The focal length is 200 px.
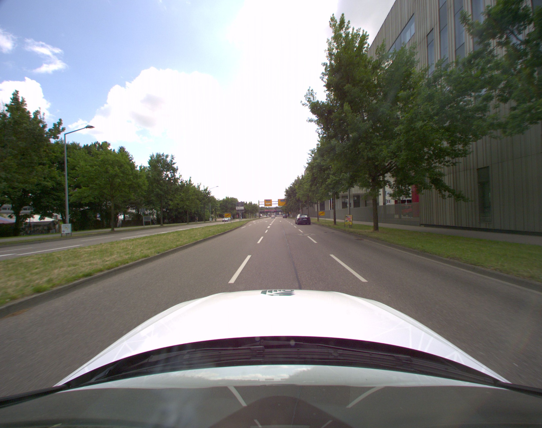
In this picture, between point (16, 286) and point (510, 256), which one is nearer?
point (16, 286)

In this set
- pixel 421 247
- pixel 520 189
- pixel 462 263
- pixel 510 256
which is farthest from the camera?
pixel 520 189

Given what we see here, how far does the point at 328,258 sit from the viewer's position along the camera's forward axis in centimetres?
666

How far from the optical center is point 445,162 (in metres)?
13.1

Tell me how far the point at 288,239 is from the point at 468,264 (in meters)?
7.55

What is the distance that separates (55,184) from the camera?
2388cm

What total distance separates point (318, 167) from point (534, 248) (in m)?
17.1

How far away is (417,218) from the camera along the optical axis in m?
19.2

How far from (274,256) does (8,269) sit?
7.11 metres

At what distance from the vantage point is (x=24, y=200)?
2185 cm

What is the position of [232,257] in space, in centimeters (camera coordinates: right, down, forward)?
(-146, 152, 703)

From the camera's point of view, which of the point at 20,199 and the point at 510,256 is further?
the point at 20,199

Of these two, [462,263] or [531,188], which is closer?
[462,263]

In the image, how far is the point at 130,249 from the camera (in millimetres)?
7772

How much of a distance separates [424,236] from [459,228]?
6227mm

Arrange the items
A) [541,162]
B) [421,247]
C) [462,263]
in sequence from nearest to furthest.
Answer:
[462,263], [421,247], [541,162]

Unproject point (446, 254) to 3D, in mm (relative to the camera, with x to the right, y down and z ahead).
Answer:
(5323, 1287, 6276)

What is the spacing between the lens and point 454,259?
19.1 feet

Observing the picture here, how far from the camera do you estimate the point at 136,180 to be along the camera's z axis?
24.4 m

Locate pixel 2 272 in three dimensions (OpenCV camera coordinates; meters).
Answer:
(-6.84, 1.47, 5.09)

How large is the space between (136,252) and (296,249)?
5826 mm

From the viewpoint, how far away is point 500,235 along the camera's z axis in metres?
10.8

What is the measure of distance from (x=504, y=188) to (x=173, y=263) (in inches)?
694
